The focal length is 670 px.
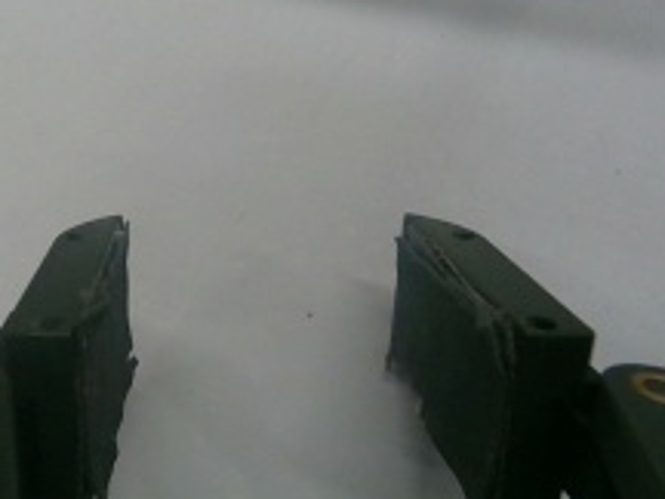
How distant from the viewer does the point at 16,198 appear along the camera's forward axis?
0.433 ft

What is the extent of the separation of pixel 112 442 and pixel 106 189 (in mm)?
66

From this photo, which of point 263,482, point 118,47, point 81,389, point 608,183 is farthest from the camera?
point 118,47

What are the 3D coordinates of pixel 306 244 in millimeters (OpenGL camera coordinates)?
(-5, 1, -126)

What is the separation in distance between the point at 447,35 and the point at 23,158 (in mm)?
98

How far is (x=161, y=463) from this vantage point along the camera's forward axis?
106mm

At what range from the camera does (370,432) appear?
11.0 centimetres

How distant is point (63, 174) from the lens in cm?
13.5

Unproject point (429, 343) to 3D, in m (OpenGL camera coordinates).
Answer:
(0.012, -0.012, -0.089)

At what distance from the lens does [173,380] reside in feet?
0.371

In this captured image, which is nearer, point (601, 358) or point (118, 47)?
point (601, 358)

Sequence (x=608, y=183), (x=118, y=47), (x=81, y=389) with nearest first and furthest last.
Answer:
(x=81, y=389), (x=608, y=183), (x=118, y=47)

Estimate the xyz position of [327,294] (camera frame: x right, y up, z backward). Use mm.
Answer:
(-1, -8, -121)

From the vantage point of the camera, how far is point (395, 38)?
0.153m

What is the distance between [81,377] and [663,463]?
0.172 ft

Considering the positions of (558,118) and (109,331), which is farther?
(558,118)

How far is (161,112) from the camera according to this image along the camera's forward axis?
0.471ft

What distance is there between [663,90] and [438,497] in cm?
9.2

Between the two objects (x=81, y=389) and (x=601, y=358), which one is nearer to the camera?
(x=81, y=389)

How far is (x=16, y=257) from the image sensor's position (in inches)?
4.92

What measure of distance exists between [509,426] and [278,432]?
4.6cm

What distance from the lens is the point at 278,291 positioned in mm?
122
